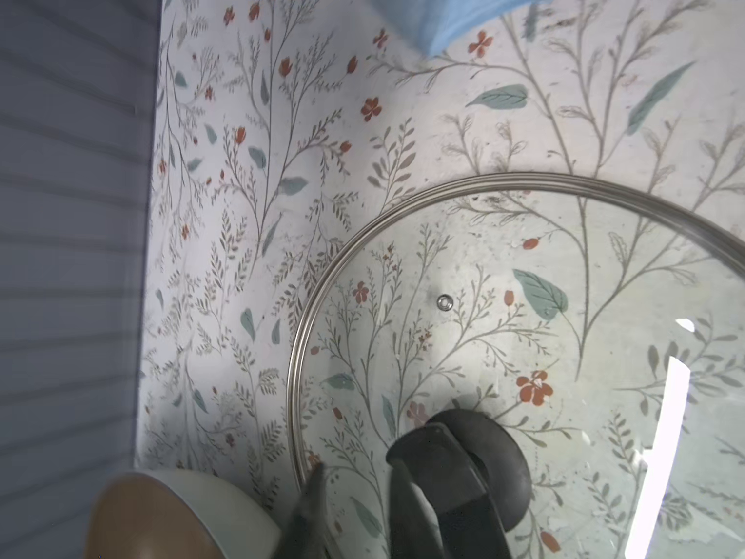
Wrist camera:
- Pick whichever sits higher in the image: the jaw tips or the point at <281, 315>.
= the point at <281, 315>
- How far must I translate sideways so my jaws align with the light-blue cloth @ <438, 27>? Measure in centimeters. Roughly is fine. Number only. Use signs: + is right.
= +5
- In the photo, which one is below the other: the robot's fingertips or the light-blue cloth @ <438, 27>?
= the robot's fingertips
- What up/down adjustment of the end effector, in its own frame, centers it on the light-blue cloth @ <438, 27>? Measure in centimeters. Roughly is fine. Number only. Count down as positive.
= -14
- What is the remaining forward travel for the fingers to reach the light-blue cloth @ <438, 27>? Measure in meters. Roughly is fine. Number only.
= 0.20
